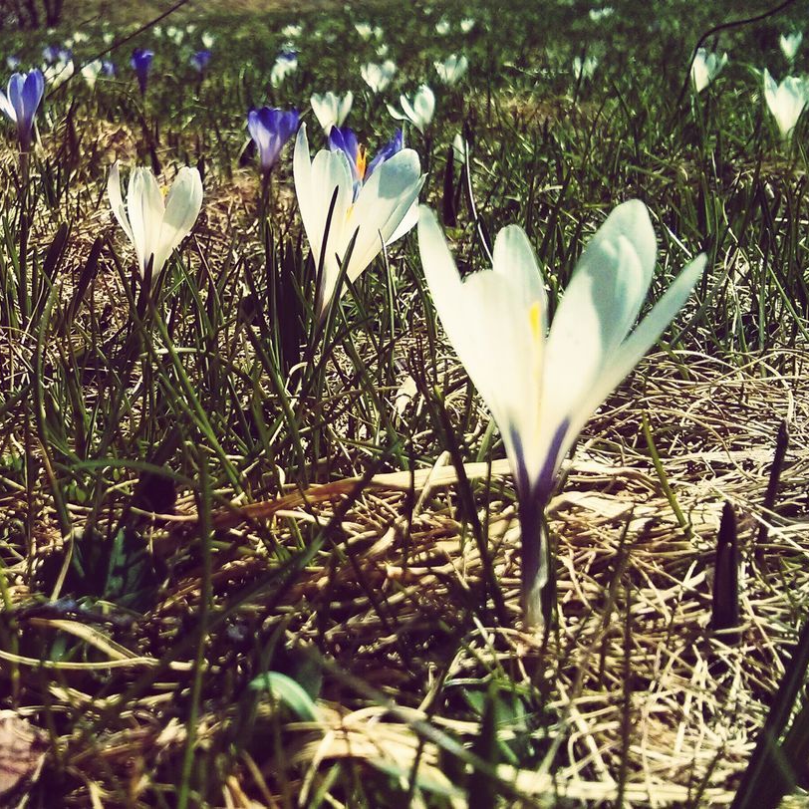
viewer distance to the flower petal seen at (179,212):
40.9 cm
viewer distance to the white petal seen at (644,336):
26.1 cm
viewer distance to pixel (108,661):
32.5 cm
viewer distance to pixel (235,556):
35.6 cm
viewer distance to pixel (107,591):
34.1 cm
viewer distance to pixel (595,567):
35.2 cm
